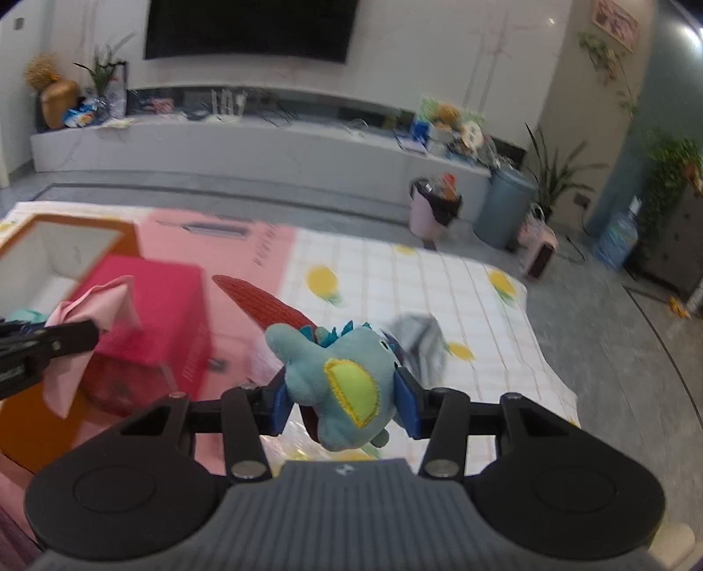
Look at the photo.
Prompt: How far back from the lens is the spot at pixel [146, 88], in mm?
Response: 1445 mm

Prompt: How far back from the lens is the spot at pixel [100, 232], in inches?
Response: 12.8 in

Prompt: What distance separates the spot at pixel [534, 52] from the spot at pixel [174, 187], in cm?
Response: 212.3 cm

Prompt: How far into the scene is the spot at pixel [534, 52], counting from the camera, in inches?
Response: 48.8 in

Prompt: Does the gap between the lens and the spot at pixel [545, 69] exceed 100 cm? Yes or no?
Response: Yes

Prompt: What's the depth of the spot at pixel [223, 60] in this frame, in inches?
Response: 54.4 in

